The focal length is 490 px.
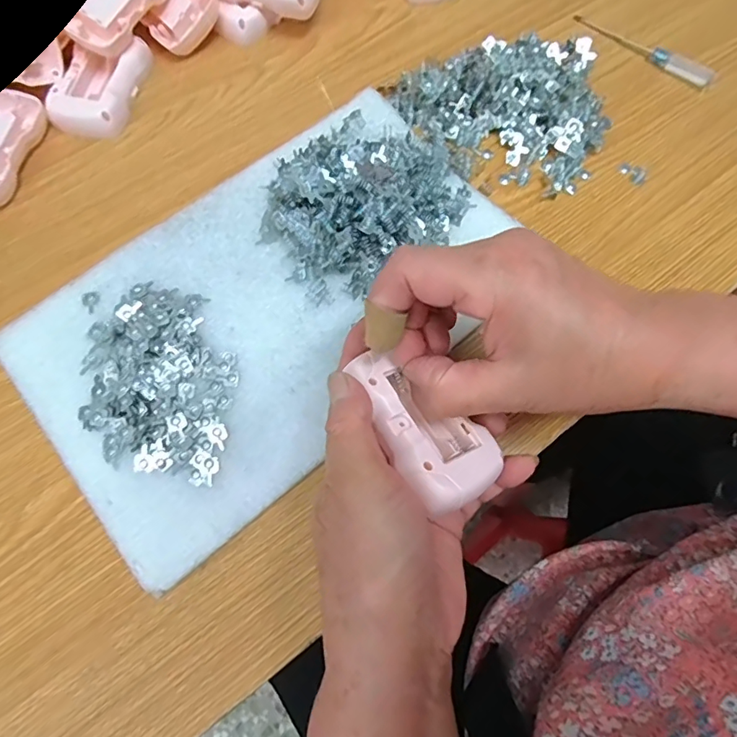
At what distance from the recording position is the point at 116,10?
351mm

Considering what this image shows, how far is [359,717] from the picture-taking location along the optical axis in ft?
0.591

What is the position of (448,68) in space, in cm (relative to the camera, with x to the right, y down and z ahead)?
(6.1, -22.9, 37.5)

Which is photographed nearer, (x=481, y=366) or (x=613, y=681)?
(x=481, y=366)

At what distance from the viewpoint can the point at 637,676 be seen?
235 mm

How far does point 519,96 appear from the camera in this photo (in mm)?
357

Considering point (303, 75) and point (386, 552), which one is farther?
point (303, 75)

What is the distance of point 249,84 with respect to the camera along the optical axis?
0.378 m

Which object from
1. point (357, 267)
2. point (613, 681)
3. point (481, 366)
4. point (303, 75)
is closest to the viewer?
point (481, 366)

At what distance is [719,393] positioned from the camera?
0.205 m

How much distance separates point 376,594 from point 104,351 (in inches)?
8.51

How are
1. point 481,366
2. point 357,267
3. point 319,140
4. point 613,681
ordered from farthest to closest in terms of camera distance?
point 319,140 → point 357,267 → point 613,681 → point 481,366

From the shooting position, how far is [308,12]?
37.0cm

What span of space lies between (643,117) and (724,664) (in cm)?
36.6

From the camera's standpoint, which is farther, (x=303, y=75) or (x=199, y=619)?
(x=303, y=75)

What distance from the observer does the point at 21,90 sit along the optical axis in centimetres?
34.6

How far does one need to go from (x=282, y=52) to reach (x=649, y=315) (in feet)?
1.136

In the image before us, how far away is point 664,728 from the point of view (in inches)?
8.20

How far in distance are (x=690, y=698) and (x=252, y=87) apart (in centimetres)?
45.6

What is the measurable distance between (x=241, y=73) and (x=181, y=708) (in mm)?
420

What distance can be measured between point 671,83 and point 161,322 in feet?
1.403

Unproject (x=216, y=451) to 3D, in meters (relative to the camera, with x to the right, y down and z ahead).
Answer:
(-0.085, 0.046, 0.276)

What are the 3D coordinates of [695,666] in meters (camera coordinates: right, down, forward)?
(0.148, 0.135, 0.223)
